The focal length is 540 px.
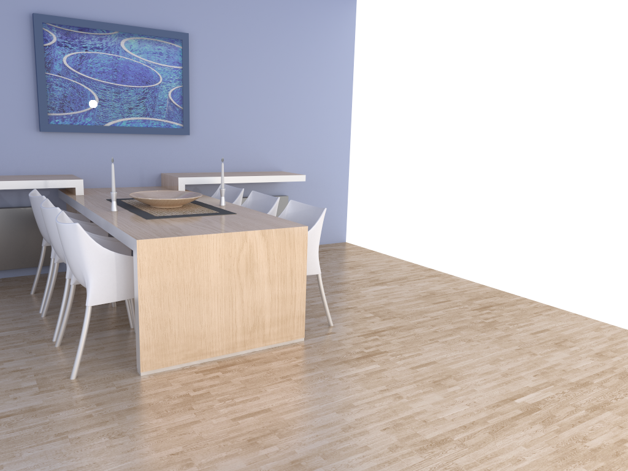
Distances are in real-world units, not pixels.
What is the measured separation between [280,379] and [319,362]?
0.30 meters

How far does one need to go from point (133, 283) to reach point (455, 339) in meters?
1.99

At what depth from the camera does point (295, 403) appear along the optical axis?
2579 millimetres

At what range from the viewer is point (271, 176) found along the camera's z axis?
16.9 feet

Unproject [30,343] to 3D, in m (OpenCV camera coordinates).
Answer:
(-1.66, 0.63, 3.18)

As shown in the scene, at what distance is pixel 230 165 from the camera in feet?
17.7

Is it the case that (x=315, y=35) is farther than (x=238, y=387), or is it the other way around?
(x=315, y=35)

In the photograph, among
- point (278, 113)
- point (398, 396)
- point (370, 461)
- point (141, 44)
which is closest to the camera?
point (370, 461)

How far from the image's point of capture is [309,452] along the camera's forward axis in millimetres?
2190

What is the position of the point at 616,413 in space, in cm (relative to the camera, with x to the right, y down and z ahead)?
(144, 85, 259)

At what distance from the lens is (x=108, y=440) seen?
2.23 meters

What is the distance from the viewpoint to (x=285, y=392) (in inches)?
106

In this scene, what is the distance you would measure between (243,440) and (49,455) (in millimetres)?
749

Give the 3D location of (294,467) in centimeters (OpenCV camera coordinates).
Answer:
(-7, 89, 209)

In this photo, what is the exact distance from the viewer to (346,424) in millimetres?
2416

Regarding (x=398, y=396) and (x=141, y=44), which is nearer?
(x=398, y=396)

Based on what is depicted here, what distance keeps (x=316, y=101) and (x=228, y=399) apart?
3.94 meters

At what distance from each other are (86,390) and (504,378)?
7.04 feet

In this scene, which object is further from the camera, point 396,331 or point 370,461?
point 396,331

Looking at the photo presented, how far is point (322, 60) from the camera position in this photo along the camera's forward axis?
5.78 meters

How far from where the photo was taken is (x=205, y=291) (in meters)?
2.92

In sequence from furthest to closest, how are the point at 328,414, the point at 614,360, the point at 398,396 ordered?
the point at 614,360 → the point at 398,396 → the point at 328,414

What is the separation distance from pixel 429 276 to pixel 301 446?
298 cm
